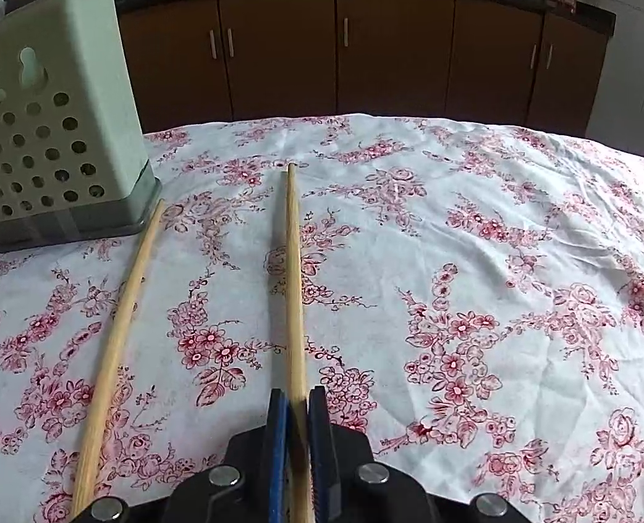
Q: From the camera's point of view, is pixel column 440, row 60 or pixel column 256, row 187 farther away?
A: pixel column 440, row 60
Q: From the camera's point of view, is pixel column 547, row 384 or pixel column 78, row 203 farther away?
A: pixel column 78, row 203
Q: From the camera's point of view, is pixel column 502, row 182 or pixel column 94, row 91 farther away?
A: pixel column 502, row 182
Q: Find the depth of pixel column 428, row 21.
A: approx. 1.106 meters
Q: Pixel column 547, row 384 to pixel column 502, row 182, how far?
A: approx. 0.163 meters
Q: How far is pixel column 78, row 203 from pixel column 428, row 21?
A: approx. 1.330 meters
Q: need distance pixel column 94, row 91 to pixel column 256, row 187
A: approx. 0.115 meters
